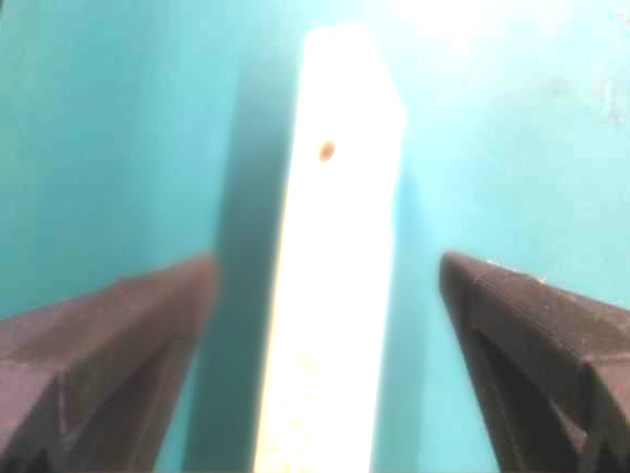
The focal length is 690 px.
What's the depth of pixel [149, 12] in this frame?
27.1 cm

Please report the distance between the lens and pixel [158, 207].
24.8 cm

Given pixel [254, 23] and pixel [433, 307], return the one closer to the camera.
Pixel [433, 307]

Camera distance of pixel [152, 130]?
25.7 cm

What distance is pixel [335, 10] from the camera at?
24.8 cm

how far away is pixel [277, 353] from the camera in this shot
16.7 cm

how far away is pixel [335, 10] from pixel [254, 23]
3.1 cm

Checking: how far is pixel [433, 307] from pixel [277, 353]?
6.4 cm

